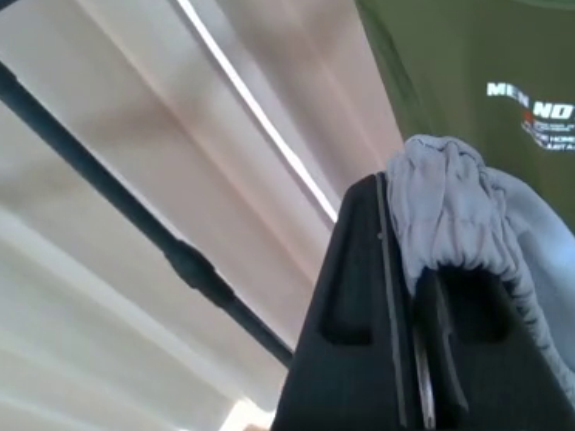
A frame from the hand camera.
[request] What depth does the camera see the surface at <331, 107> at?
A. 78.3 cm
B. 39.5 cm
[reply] A.
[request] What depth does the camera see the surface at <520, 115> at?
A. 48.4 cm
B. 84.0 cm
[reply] A.
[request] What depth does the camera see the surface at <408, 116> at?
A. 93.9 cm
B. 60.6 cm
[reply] B.
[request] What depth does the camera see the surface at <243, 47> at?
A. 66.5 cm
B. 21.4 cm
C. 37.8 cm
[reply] A.
